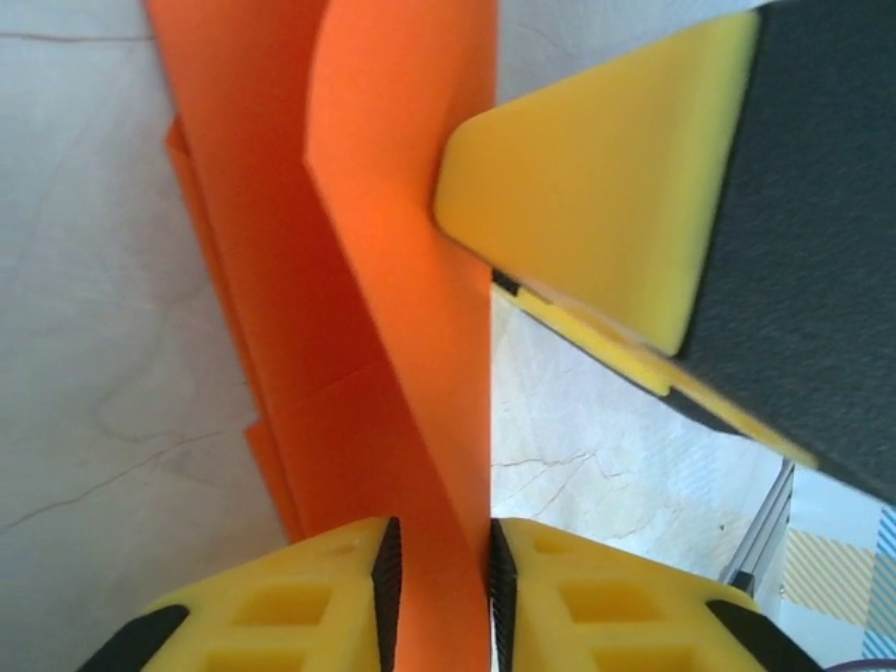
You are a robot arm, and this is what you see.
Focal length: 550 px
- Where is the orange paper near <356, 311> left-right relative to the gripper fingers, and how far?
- Left by 14mm
